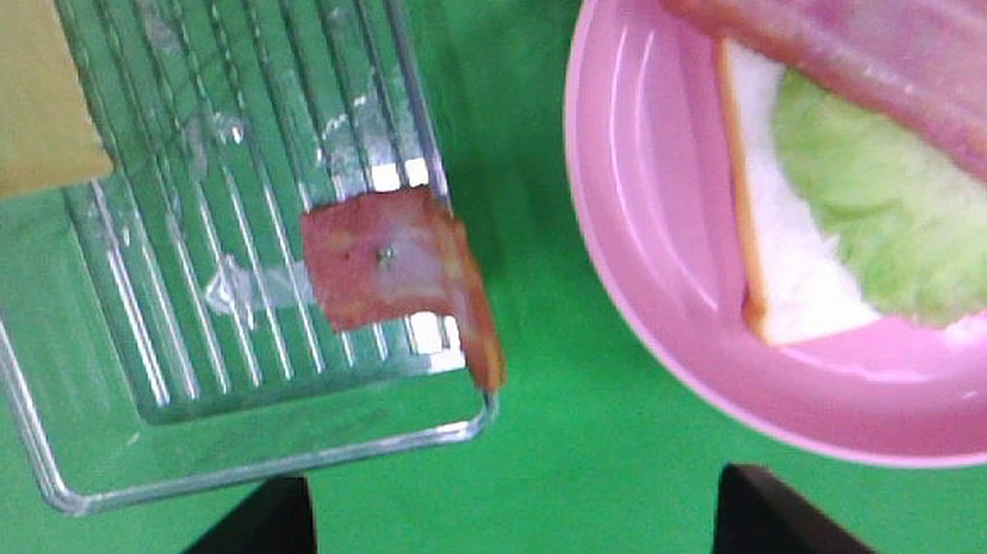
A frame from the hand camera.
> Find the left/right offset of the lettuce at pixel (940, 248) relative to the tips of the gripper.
Roughly 12.5 cm right for the lettuce at pixel (940, 248).
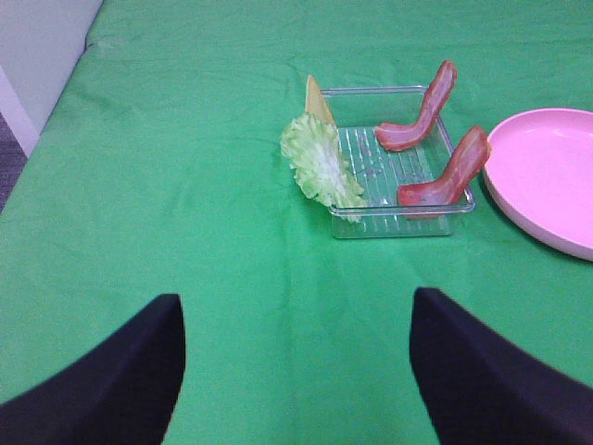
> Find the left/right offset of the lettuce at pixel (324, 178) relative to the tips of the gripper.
Roughly 3.3 cm right for the lettuce at pixel (324, 178).
